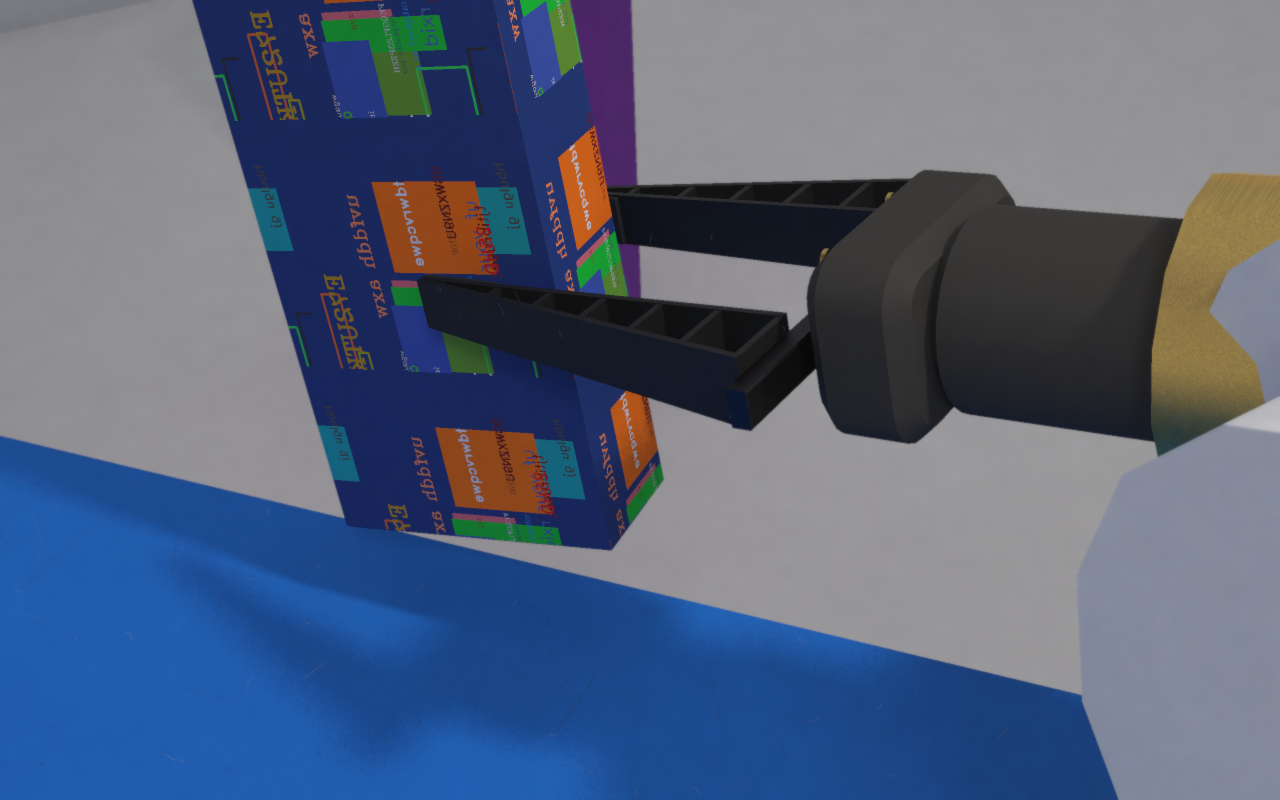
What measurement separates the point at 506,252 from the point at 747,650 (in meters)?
0.157

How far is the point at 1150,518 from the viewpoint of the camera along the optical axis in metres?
0.231

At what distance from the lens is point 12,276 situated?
2.365 m

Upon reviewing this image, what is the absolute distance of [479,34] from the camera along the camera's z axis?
46.6 cm

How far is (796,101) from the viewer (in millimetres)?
2698

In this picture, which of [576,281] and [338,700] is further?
[338,700]

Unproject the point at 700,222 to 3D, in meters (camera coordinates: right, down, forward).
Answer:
(0.017, -0.050, 0.511)

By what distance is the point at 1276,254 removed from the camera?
34.9cm

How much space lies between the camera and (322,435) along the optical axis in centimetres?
56.1

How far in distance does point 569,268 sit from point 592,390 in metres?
0.038

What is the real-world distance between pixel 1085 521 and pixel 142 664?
1.478 metres

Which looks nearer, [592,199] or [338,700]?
[592,199]

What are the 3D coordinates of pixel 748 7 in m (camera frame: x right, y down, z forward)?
(0.177, -0.641, 2.969)

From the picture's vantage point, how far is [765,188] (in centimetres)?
50.9

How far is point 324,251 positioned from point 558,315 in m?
0.100

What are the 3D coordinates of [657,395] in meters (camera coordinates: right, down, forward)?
(0.004, -0.001, 0.442)

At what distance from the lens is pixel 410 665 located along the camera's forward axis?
57.1 cm

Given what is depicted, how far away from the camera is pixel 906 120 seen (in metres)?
2.640

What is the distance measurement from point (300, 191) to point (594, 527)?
0.129 metres

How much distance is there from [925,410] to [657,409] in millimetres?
1669
